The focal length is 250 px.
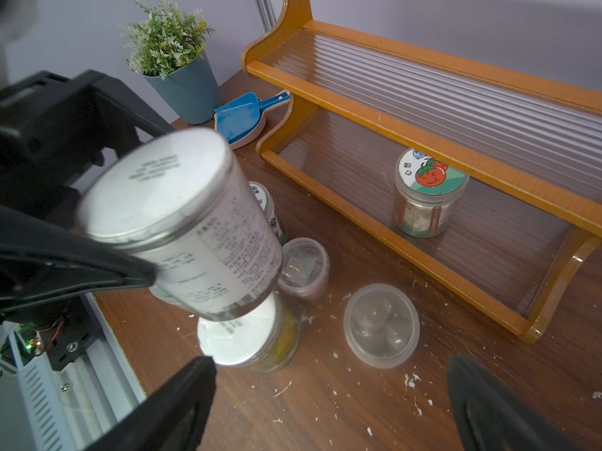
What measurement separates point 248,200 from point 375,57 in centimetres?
29.7

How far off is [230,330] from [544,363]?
34.4 centimetres

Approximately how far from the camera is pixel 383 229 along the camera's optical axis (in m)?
0.369

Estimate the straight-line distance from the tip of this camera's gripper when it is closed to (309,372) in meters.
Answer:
0.250

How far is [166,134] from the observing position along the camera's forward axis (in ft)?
0.557

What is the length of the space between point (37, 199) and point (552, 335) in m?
0.484

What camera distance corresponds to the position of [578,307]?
28.5 centimetres

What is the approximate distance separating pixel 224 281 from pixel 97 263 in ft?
0.203

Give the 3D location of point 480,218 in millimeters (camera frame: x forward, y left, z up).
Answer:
(364, -268, 9)

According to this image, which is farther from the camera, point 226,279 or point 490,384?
point 226,279

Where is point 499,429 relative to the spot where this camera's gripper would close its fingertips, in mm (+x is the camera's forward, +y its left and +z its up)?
(-32, -46, 1)

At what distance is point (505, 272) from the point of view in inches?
12.60

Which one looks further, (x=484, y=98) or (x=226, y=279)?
(x=484, y=98)

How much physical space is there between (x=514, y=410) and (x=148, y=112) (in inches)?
8.91

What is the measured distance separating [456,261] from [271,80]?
1.146ft

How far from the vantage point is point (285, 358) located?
12.38 inches

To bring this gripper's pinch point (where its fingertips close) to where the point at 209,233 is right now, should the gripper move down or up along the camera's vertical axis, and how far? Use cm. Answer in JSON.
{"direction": "up", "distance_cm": 4.7}

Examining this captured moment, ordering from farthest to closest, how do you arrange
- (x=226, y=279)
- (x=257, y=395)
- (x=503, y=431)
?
(x=257, y=395) → (x=226, y=279) → (x=503, y=431)

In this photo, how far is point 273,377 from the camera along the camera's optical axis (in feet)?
1.053

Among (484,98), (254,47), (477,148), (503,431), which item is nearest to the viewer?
(503,431)

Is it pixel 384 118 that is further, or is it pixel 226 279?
pixel 384 118

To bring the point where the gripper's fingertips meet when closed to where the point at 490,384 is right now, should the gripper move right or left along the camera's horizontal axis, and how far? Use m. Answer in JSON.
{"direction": "right", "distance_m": 0.048}

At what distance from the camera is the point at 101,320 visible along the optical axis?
0.417 meters

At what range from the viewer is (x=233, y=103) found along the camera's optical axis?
60.0cm

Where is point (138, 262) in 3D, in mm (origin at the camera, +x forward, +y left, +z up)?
(138, 85, -18)

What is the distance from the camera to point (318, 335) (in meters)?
0.335

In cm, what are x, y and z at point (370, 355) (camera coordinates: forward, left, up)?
(25.7, -7.2, -12.5)
